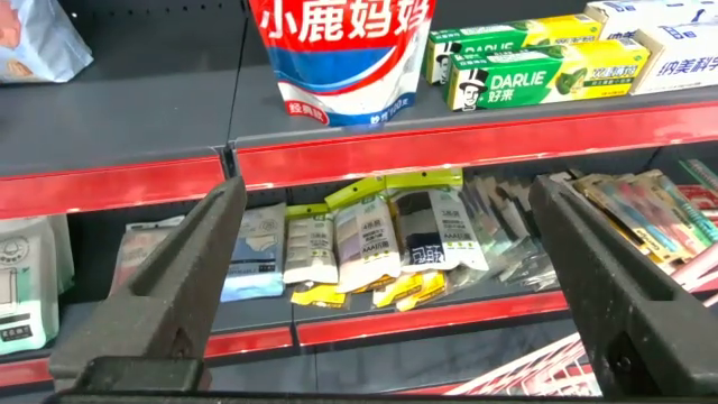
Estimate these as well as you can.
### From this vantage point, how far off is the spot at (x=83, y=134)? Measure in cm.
35 centimetres

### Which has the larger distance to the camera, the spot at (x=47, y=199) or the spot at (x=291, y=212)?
the spot at (x=291, y=212)

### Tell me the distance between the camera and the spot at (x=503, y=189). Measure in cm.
83 centimetres

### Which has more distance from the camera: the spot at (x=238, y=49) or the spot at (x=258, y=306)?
the spot at (x=258, y=306)

